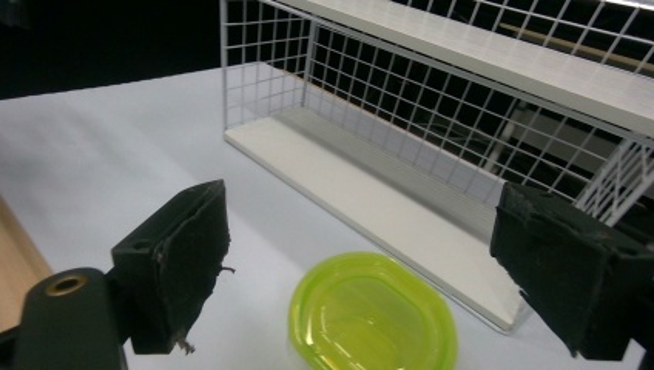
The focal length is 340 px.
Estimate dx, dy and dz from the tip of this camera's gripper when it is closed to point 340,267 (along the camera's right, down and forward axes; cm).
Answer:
(0.1, 5.3, 12.7)

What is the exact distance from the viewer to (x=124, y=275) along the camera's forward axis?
0.063 metres

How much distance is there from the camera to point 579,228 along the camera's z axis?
0.067 metres

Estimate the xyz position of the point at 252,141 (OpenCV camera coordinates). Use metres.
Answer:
(-0.098, -0.058, 0.445)

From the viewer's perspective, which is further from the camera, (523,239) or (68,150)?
(68,150)

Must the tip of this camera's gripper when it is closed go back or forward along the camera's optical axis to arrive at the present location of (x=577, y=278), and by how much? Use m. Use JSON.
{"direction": "back", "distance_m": 0.046}

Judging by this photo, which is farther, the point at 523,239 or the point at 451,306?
the point at 451,306

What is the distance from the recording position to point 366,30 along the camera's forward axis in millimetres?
265

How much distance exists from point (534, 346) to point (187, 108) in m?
0.515

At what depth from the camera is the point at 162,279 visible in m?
0.064

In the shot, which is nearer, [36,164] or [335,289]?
[335,289]

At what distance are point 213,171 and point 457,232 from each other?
286 mm

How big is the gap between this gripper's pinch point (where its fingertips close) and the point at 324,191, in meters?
0.272

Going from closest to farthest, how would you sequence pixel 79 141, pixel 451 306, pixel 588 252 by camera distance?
pixel 588 252 → pixel 451 306 → pixel 79 141

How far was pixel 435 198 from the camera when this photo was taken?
0.408 m

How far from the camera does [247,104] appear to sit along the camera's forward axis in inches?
21.75

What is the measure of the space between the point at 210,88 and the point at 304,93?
0.164m

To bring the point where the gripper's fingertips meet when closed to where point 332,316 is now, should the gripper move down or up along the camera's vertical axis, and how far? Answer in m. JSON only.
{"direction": "down", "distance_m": 0.076}

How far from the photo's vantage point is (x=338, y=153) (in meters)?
0.454

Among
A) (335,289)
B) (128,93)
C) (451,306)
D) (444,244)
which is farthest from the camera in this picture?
(128,93)

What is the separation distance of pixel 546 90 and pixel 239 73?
22.44 inches

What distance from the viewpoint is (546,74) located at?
22.4cm

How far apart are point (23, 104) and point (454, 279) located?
0.576 metres

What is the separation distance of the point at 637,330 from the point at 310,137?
0.429 meters

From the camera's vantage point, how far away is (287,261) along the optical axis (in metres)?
0.312

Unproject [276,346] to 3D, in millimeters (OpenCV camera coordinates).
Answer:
(-37, 120, 248)

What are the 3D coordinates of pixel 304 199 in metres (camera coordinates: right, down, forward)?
(-0.025, 0.017, 0.386)
